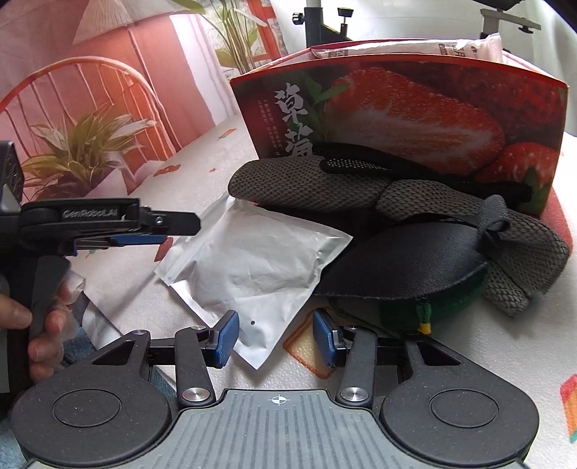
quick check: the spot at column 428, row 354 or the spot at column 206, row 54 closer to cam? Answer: spot at column 428, row 354
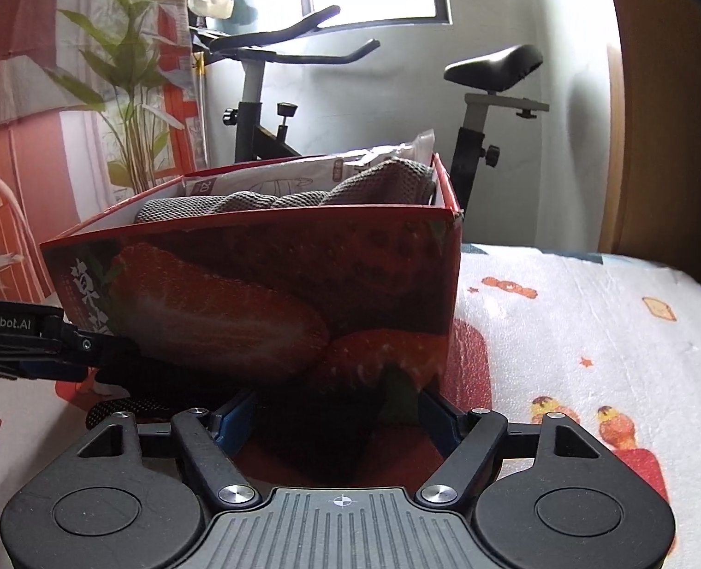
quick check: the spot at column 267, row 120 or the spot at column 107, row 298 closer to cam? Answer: spot at column 107, row 298
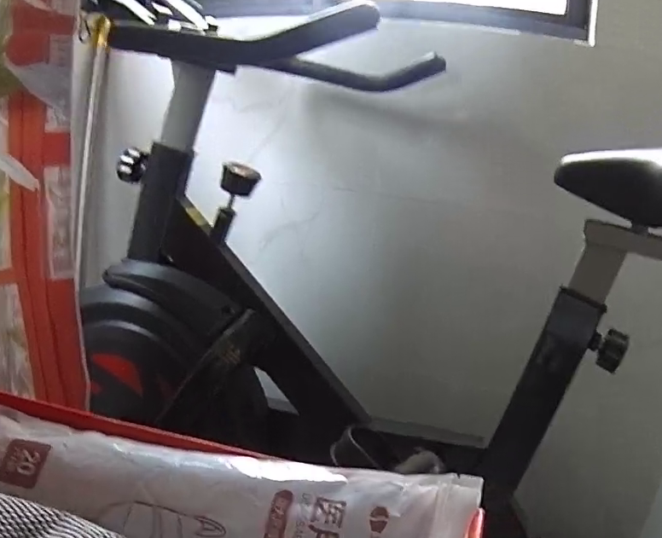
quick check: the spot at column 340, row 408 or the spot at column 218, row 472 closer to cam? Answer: spot at column 218, row 472
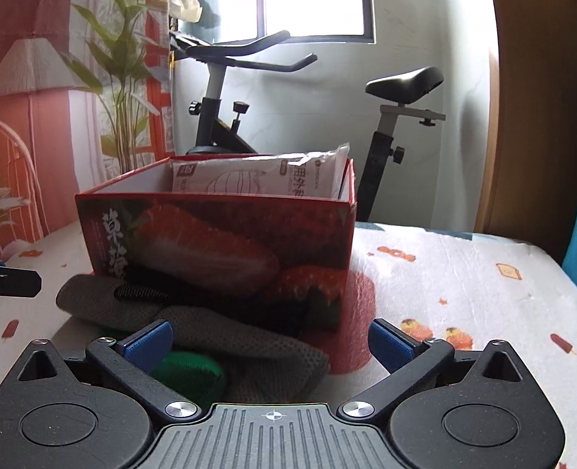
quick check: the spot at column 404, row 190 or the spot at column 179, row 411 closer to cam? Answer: spot at column 179, row 411
